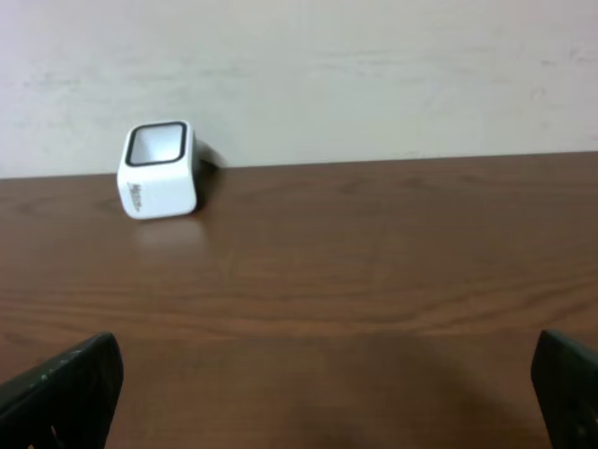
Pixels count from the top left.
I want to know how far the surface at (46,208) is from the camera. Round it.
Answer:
0.57 metres
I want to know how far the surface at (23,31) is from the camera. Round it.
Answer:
0.56 metres
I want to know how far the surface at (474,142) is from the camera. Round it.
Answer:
0.58 metres
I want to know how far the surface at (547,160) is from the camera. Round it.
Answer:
0.55 metres
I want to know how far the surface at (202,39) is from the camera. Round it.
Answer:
0.54 metres
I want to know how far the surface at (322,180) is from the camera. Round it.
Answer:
0.56 metres
